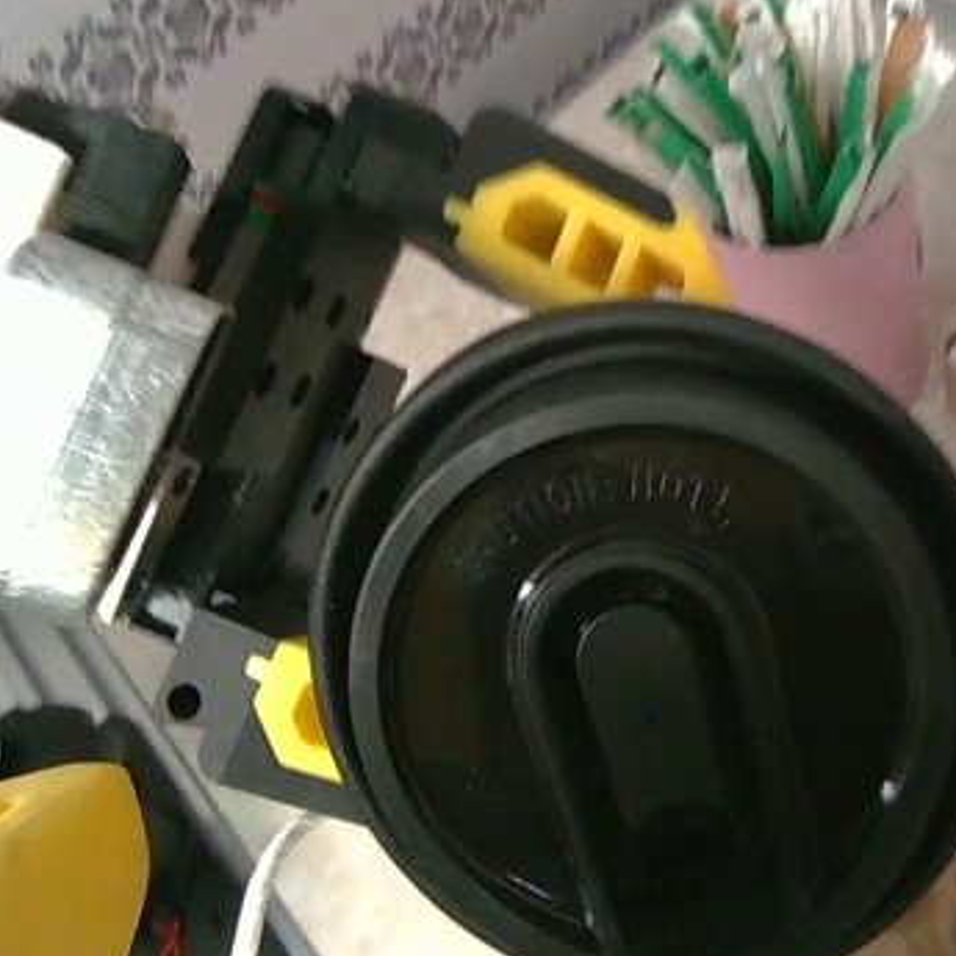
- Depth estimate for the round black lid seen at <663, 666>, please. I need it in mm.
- 124 mm
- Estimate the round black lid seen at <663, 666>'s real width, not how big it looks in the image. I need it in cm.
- 8.8 cm
